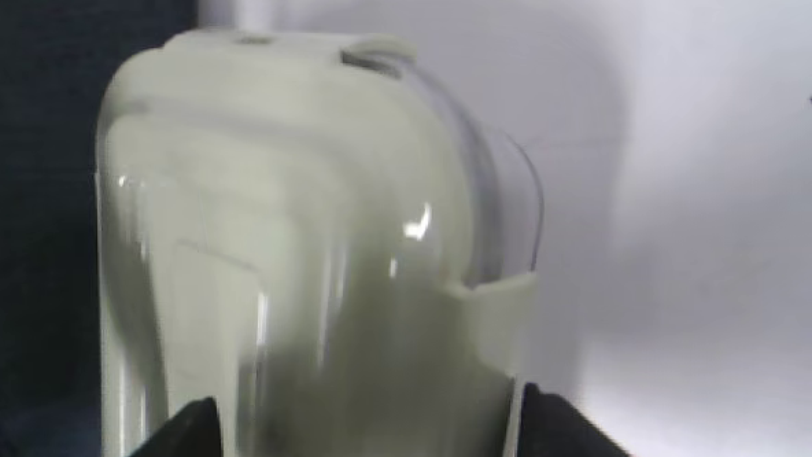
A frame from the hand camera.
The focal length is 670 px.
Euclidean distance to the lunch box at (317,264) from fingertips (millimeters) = 35
